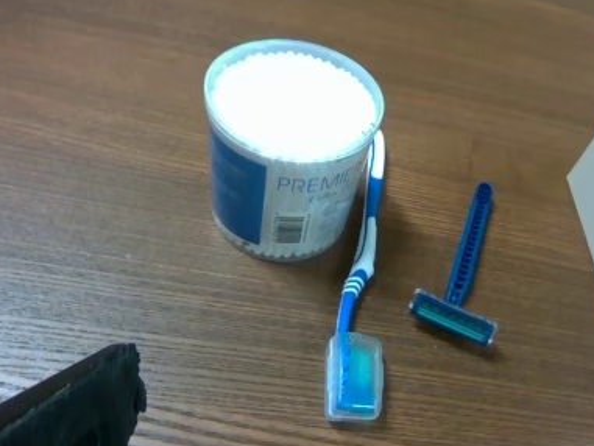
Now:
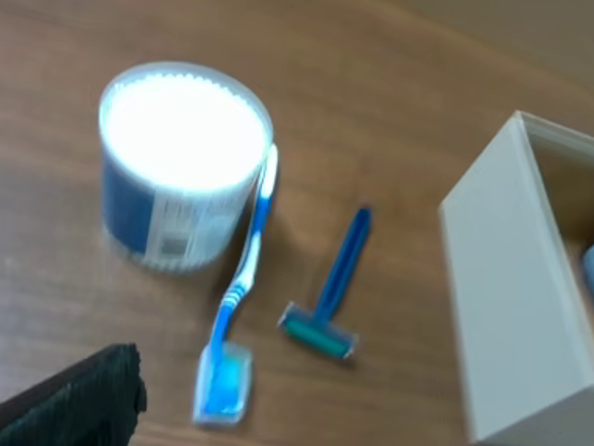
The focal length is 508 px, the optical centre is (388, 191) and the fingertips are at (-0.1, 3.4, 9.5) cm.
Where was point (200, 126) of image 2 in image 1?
[307, 96]
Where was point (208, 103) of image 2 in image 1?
[312, 74]
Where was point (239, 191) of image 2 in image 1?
[354, 161]
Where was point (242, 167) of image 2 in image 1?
[355, 132]
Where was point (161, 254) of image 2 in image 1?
[276, 239]
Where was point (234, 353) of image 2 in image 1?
[362, 344]
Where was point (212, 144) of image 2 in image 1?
[321, 112]
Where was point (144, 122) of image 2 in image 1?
[249, 94]
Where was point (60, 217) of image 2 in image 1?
[172, 212]
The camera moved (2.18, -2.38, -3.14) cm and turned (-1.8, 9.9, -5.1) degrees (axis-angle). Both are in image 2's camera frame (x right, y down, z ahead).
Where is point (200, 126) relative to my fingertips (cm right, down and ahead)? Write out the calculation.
Same point in image 1: (307, 96)
Lens distortion: small
Corrected for the turn = (307, 96) rotated by (1.8, -9.9, 5.1) degrees = (223, 64)
Shift in y = 64 − 126 = -62 px
Pixels from centre = 64 − 191 = -127 px
Depth = (focal length × move down − pixels from centre × move ahead) ÷ shift = (508 × (-2.38) − (-127) × (-3.14)) ÷ (-62) = (-1209.04 − 398.78) ÷ (-62) = -1607.82 ÷ (-62) = 25.9 cm
Right of the camera = (x − centre x) × depth ÷ focal length = (200 − 388) × 25.9 ÷ 508 = -9.6 cm
Down from the camera = (y − centre y) × depth ÷ focal length = (126 − 191) × 25.9 ÷ 508 = -3.3 cm
From the fingertips = (right, down, depth) − fingertips = (-9.6, -3.3, 25.9) − (-0.1, 3.4, 9.5) = (-9.5, -6.7, 16.4) cm
Between the fingers? no
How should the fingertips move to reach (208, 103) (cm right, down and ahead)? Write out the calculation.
Same point in image 1: (312, 74)
Lens distortion: small
Corrected for the turn = (312, 74) rotated by (1.8, -9.9, 5.1) degrees = (230, 41)
Shift in y = 41 − 103 = -62 px
Pixels from centre = 41 − 191 = -150 px
Depth = (focal length × move down − pixels from centre × move ahead) ÷ shift = (508 × (-2.38) − (-150) × (-3.14)) ÷ (-62) = (-1209.04 − 471) ÷ (-62) = -1680.04 ÷ (-62) = 27.1 cm
Right of the camera = (x − centre x) × depth ÷ focal length = (208 − 388) × 27.1 ÷ 508 = -9.6 cm
Down from the camera = (y − centre y) × depth ÷ focal length = (103 − 191) × 27.1 ÷ 508 = -4.7 cm
From the fingertips = (right, down, depth) − fingertips = (-9.6, -4.7, 27.1) − (-0.1, 3.4, 9.5) = (-9.5, -8.1, 17.6) cm
Between the fingers? no
